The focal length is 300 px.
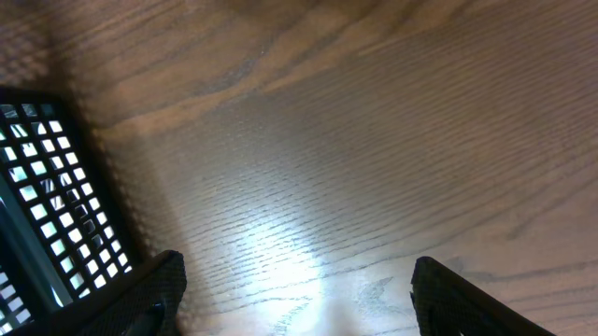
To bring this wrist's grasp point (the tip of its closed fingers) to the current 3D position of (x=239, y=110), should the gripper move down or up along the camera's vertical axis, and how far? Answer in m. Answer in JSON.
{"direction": "up", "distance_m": 0.078}

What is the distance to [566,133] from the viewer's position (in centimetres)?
22.6

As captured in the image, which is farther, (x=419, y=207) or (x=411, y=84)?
(x=419, y=207)

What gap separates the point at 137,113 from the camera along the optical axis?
0.23 meters

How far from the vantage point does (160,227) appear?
0.26 m

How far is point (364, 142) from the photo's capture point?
233mm

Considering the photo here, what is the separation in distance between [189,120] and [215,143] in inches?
1.03

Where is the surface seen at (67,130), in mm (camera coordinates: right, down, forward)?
(-172, -28, 226)

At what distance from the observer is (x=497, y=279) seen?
0.847 feet

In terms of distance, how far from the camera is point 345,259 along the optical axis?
25.9cm

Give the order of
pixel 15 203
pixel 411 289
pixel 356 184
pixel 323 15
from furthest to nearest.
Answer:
pixel 411 289 > pixel 356 184 > pixel 323 15 > pixel 15 203

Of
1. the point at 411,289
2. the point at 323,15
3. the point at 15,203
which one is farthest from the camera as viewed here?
the point at 411,289

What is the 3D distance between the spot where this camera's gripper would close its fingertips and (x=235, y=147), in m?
0.16

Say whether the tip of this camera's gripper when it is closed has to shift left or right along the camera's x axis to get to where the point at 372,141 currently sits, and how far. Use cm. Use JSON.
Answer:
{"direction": "right", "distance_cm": 5.9}

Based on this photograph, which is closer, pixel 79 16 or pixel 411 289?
pixel 79 16

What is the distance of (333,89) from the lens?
22.4cm

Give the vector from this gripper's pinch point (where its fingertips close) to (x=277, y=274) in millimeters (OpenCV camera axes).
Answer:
(-17, 60, 170)

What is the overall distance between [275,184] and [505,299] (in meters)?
0.23

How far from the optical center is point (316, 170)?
240 millimetres

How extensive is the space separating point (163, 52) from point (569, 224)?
13.60 inches

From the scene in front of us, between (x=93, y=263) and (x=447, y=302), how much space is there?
0.22 meters

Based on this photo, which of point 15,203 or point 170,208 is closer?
point 15,203

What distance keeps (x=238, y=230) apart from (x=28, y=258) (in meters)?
0.13

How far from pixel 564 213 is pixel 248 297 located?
0.27 m

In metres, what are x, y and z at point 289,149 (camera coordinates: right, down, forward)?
(-0.005, -0.013, 0.237)

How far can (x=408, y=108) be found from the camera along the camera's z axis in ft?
0.74

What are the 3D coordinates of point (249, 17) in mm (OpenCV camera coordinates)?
(-33, -106, 214)
